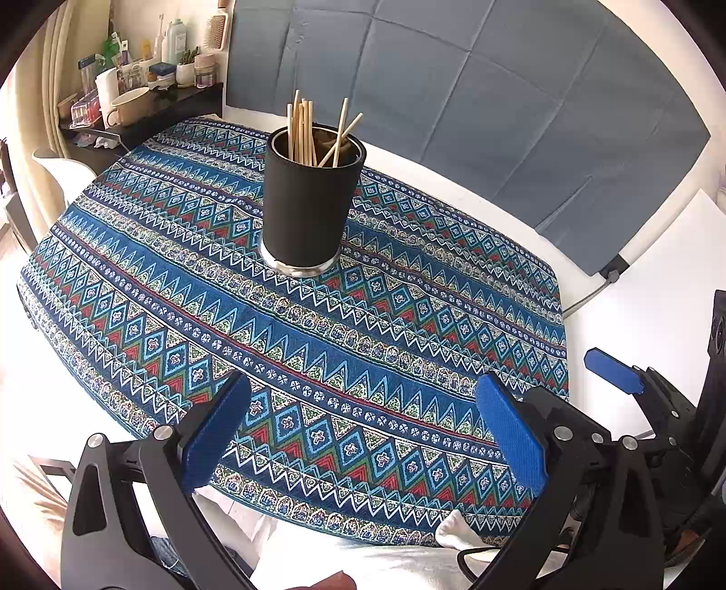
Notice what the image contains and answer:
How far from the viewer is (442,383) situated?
0.340m

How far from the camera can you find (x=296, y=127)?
0.273 m

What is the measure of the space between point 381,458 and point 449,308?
238mm

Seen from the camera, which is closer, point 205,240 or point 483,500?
point 483,500

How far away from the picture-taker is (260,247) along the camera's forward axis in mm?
373

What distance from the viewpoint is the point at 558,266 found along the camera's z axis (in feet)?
2.119

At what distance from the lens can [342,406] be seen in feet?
0.961

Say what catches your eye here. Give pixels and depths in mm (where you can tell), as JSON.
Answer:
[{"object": "white desk", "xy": [643, 290]}, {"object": "thin pale wooden chopsticks", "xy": [303, 130], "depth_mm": 279}]

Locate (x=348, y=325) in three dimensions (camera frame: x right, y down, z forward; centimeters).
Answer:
(-1.7, 3.6, 34.8)

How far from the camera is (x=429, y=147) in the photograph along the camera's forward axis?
562mm

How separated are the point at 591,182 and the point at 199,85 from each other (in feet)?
3.355

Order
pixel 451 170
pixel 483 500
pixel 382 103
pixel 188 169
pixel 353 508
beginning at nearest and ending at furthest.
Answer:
pixel 353 508 → pixel 483 500 → pixel 188 169 → pixel 382 103 → pixel 451 170

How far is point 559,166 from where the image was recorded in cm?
46.0

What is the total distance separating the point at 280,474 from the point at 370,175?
0.526 meters

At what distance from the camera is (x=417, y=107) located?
1.621 feet

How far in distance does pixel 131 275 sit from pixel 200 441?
0.358 meters

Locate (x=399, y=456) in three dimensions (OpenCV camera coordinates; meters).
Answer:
(0.041, 0.181, 0.276)

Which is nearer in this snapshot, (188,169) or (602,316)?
(188,169)
